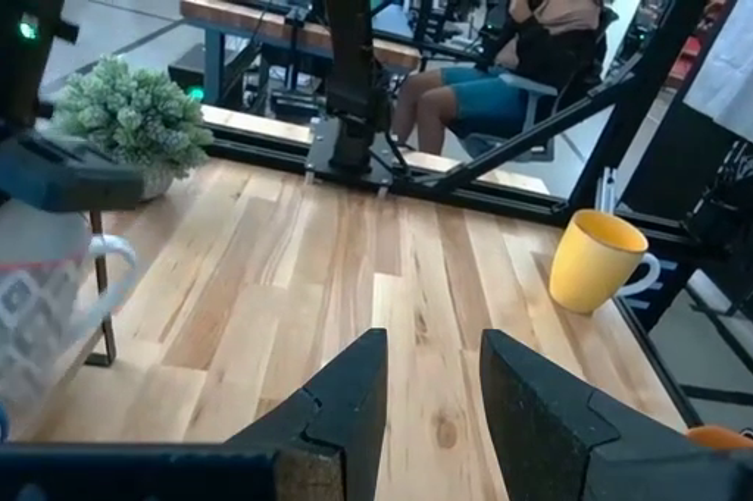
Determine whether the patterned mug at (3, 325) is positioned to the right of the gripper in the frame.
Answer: no
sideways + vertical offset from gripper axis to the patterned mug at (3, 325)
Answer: 19.3 cm to the left, 4.4 cm down
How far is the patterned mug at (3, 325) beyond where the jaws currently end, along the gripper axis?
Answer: 9.9 cm
